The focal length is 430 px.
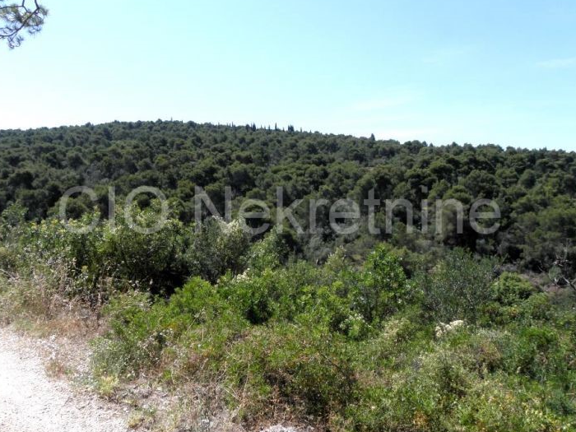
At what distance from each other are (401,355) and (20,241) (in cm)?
607

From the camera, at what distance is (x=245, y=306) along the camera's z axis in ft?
18.3

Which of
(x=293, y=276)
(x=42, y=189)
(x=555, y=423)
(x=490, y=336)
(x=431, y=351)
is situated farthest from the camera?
(x=42, y=189)

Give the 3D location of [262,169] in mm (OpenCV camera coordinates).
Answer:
(-2097, -3834, 35278)

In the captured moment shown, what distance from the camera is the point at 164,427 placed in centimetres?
291

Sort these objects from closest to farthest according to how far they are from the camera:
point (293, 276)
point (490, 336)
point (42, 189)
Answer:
1. point (490, 336)
2. point (293, 276)
3. point (42, 189)

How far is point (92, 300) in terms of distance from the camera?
5.53m

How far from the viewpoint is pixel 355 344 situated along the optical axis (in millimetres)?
4784

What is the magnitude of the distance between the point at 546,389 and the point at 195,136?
148ft

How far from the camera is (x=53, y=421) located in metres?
2.90

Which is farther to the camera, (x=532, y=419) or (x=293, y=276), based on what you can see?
(x=293, y=276)

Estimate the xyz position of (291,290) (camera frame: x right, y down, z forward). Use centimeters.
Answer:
(5, 118, 678)

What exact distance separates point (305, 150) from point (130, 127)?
23.4 meters

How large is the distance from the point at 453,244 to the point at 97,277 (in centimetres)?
2474

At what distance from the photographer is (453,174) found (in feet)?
115

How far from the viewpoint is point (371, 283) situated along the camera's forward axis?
7204 millimetres

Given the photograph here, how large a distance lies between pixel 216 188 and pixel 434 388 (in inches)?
1016

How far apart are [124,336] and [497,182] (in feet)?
111

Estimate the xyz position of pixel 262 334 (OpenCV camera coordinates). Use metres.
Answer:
(-0.24, 1.08, 3.91)

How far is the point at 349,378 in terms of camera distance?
3.48m

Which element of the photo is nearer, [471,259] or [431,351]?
[431,351]

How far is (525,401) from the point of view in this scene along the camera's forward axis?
3159 millimetres
